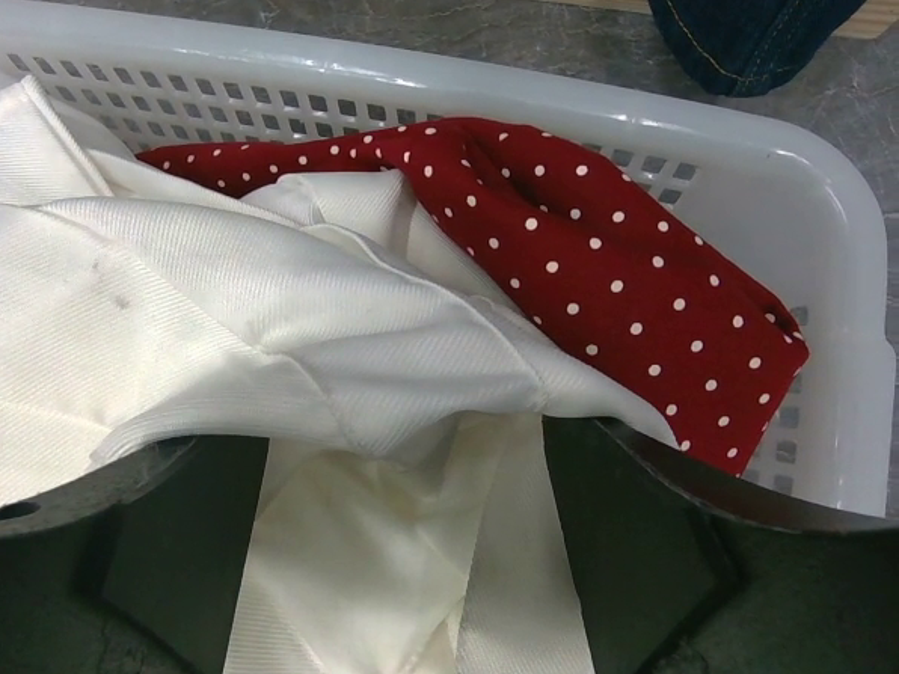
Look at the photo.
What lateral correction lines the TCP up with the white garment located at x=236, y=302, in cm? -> Looks like 3.5 cm left.
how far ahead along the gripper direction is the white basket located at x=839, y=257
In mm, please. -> 40 mm.
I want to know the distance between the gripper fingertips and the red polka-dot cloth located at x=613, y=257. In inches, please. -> My estimate: 2.7 in.
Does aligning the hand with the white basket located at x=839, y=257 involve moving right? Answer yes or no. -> yes
